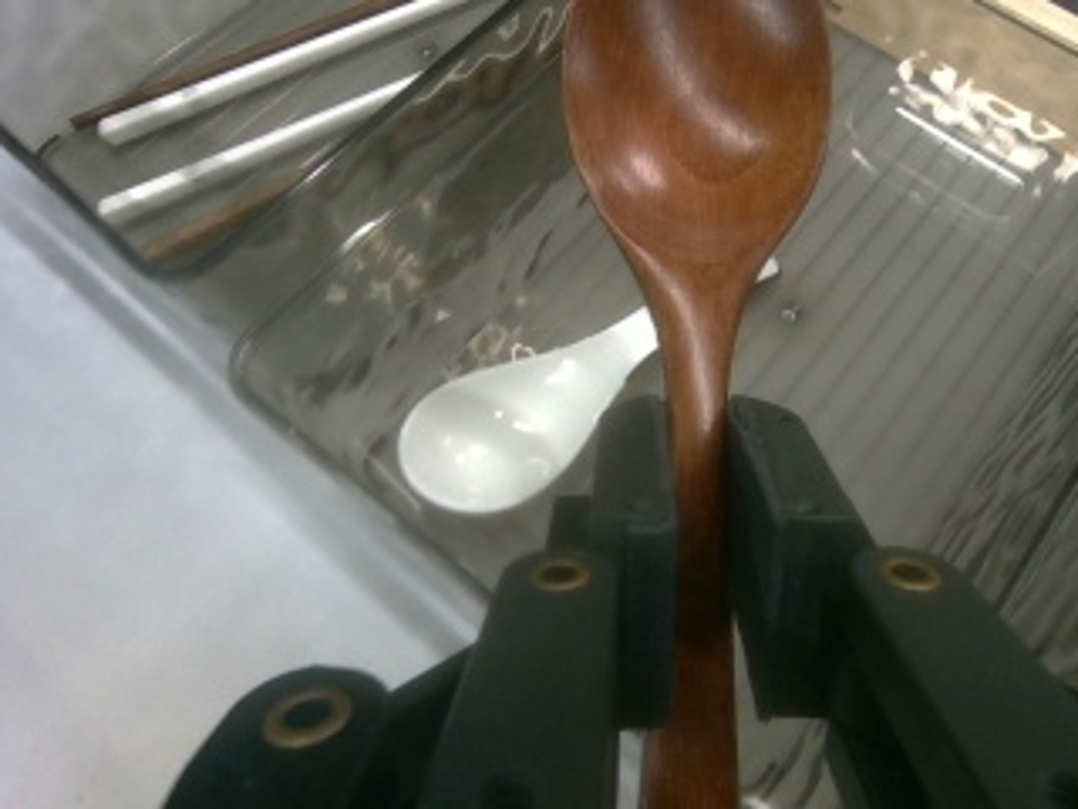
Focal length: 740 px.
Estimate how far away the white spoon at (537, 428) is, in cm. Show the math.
Real size ≈ 3.8 cm
Opposite edges: (513, 360), (556, 478)
Apparent size = √((556 - 513)² + (478 - 360)²) = 126 px
Distance = focal length × real size / apparent size = 740 × 3.8 / 126 = 22.3 cm
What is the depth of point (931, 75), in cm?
28.0
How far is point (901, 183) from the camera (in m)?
0.262
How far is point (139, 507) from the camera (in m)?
0.218
